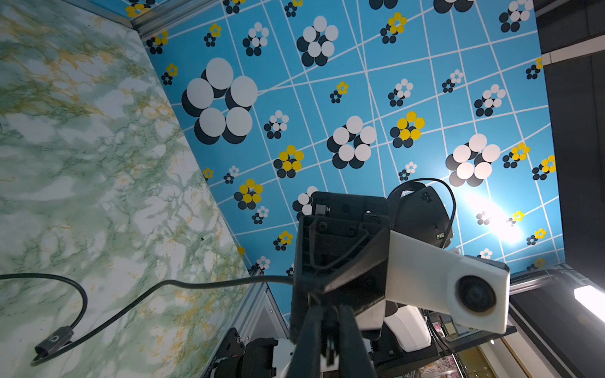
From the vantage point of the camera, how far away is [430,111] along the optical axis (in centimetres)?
62.1

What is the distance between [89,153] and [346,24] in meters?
0.61

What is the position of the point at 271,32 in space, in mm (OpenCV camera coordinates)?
(-79, -393, 641)

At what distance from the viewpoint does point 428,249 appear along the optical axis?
0.524ft

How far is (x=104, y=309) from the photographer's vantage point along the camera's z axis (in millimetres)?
394

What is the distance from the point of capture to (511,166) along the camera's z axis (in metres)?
0.61

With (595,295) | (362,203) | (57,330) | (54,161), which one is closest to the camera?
(362,203)

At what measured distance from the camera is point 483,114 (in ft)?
1.96

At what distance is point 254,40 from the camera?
0.65 m

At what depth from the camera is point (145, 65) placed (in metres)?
0.63

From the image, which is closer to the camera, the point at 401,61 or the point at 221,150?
the point at 401,61

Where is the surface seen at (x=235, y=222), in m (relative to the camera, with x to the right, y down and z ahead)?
(-0.211, 0.101, 0.800)

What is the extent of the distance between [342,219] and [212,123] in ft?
2.14

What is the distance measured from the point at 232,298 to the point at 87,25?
651 millimetres

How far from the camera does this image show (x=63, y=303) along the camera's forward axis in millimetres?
354

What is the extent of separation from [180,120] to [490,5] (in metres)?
0.88

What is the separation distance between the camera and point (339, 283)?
12.0 centimetres

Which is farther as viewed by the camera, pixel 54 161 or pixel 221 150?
pixel 221 150

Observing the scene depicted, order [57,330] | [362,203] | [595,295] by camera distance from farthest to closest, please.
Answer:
[595,295] > [57,330] > [362,203]

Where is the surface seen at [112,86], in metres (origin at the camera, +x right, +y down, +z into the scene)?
(-0.388, -0.199, 0.528)

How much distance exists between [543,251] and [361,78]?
2.411ft

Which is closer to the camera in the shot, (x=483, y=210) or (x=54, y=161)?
(x=54, y=161)

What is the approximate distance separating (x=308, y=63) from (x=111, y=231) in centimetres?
55.7
